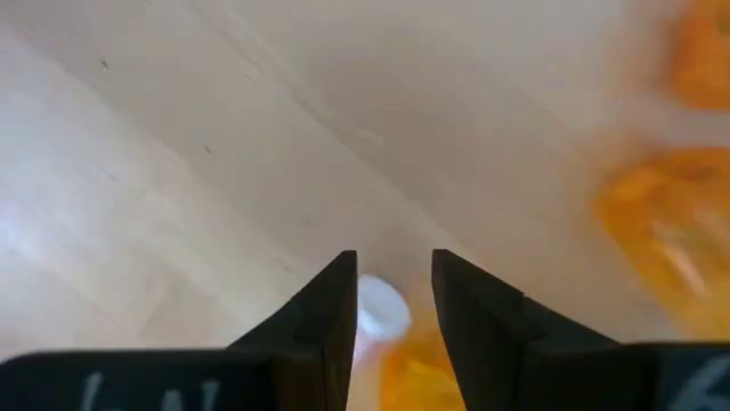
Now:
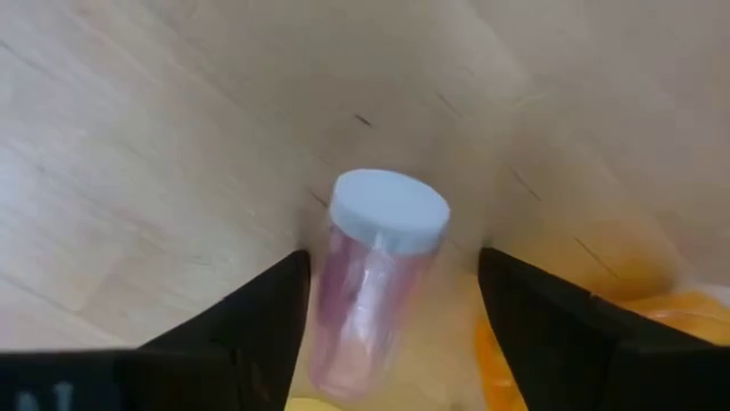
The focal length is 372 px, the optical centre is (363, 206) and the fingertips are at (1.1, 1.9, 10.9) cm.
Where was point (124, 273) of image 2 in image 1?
[169, 309]
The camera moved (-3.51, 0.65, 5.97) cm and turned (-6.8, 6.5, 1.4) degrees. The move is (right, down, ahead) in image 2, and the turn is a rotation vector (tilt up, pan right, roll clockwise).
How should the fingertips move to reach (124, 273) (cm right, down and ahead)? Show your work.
In image 1: (169, 309)
Lens distortion: small
With the camera's turn undone = (169, 309) rotated by (6.8, -6.5, -1.4) degrees = (120, 273)
Disparity in x = 120 - 124 = -4 px, too small to triangulate
Estimated depth ~ 10.1 cm
Right of the camera = (x - centre x) * depth / focal length = (124 - 363) * 10.1 / 372 = -6.5 cm
Down from the camera = (y - centre y) * depth / focal length = (273 - 206) * 10.1 / 372 = 1.8 cm
Offset = (right, down, depth) - fingertips = (-6.5, 1.8, 10.1) - (1.1, 1.9, 10.9) = (-7.6, -0.1, -0.8) cm
Between the fingers? no
